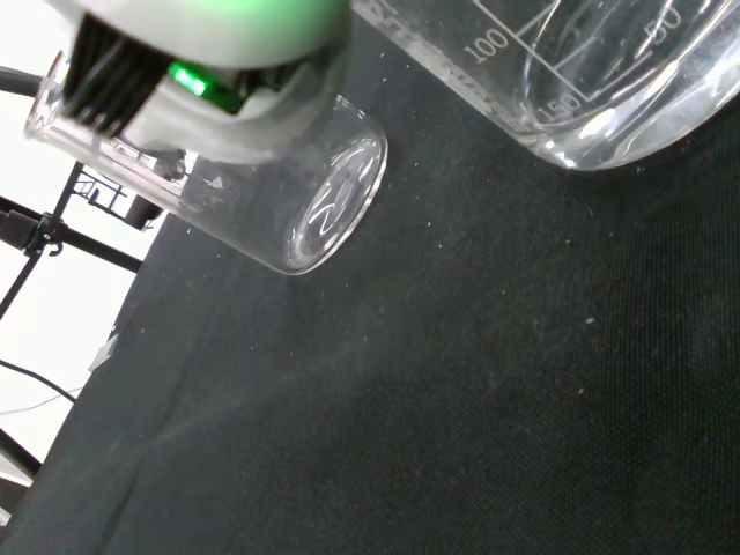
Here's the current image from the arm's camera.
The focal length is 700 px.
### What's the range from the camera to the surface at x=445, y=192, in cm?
19 cm

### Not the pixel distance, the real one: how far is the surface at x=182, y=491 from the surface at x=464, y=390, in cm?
13 cm

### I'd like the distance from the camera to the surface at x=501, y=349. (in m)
0.13 m

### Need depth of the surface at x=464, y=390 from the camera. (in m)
0.14 m

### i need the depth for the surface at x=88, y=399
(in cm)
45 cm

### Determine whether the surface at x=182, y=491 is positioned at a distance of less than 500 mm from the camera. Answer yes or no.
yes

